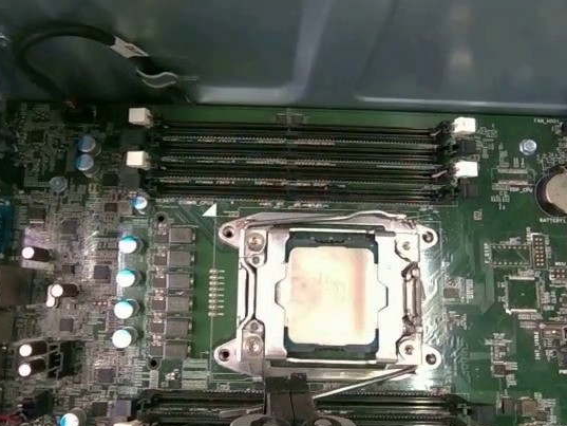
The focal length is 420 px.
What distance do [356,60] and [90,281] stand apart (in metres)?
0.15

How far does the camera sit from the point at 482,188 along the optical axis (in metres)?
0.21

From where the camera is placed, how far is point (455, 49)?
0.17 metres

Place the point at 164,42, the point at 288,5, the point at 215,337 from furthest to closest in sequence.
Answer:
the point at 215,337, the point at 164,42, the point at 288,5

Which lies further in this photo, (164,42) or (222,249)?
(222,249)

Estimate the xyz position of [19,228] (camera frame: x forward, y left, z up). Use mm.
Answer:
(188, 123, -7)

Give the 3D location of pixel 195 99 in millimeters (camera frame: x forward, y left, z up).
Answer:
(206, 43, 55)

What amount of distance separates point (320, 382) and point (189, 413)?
0.194 ft

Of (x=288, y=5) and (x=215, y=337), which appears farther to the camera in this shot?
(x=215, y=337)

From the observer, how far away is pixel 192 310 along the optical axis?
18.8 cm

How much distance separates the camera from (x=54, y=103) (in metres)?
0.20

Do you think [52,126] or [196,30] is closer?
[196,30]

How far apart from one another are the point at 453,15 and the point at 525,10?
0.02 meters

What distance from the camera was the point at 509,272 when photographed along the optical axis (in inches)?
7.96

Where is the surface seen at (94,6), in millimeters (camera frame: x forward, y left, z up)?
(141, 64, 70)

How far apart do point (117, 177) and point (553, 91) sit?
20.5 cm

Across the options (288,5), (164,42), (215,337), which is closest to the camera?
(288,5)

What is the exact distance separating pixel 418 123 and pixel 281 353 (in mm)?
128

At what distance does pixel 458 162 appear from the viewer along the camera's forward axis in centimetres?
19.2

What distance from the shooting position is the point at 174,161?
0.647 feet

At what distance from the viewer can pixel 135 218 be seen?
193mm

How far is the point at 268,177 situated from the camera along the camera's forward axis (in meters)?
0.20

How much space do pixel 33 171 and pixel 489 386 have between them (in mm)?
235
